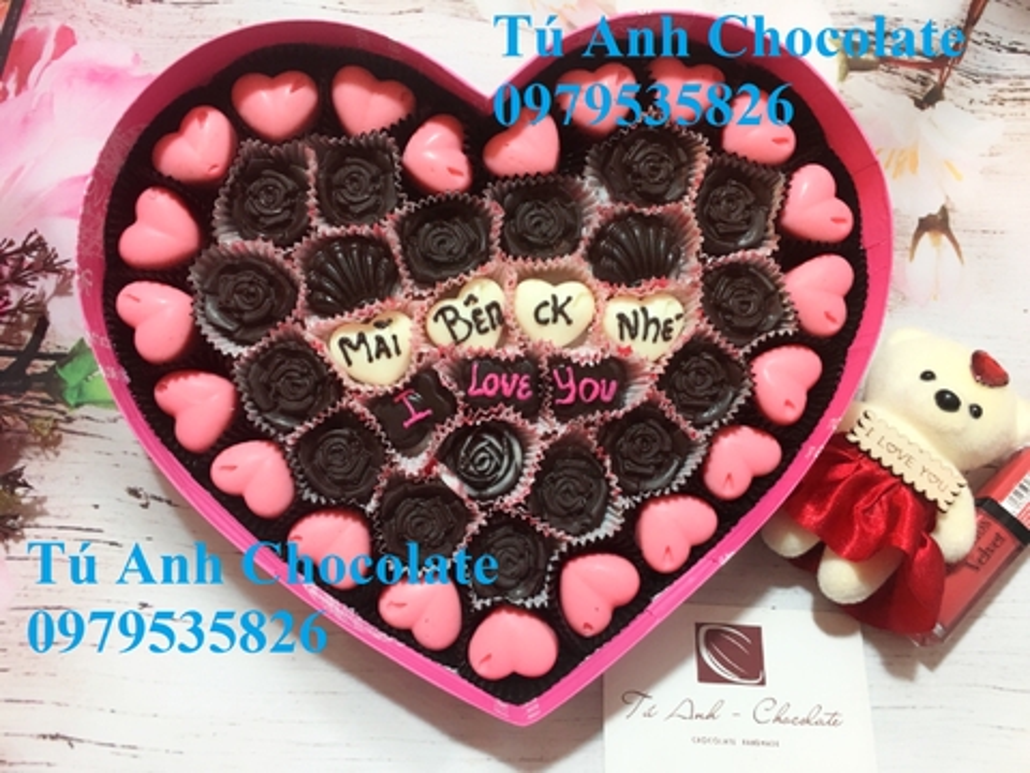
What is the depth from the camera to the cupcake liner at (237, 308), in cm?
29.1
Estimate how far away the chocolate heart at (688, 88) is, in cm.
32.4
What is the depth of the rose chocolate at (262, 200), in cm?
30.2
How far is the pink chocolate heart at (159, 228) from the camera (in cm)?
29.6
